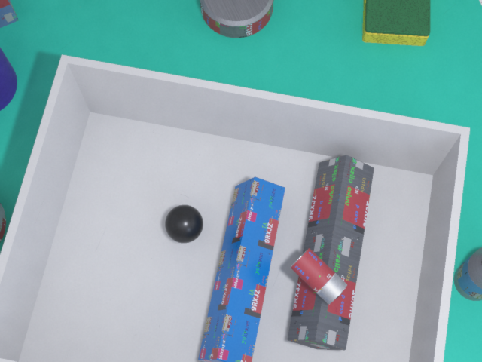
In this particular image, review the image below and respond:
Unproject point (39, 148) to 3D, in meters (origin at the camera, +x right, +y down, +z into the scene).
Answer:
(-0.189, -0.030, 0.735)

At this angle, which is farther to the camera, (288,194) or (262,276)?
(288,194)

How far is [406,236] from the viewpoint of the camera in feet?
2.709

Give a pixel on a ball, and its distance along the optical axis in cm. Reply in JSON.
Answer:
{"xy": [184, 224], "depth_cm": 79.2}

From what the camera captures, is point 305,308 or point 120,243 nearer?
point 305,308

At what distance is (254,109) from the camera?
77.9 centimetres

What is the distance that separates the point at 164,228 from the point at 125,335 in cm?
11.9

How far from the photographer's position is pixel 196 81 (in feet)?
2.482

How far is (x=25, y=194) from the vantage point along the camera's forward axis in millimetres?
721

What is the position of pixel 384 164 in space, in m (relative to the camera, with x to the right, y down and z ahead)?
(0.155, -0.018, 0.847)

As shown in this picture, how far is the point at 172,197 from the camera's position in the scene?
0.842 m

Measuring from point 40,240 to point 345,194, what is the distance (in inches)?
12.16

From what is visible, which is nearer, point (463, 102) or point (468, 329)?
point (468, 329)

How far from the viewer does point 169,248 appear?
823 millimetres

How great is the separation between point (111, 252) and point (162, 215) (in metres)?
0.066

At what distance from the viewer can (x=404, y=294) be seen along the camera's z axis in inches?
31.72

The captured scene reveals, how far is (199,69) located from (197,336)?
0.991ft

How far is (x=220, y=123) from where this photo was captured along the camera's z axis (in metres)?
0.830

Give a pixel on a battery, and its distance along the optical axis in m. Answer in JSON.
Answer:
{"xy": [318, 276], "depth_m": 0.727}
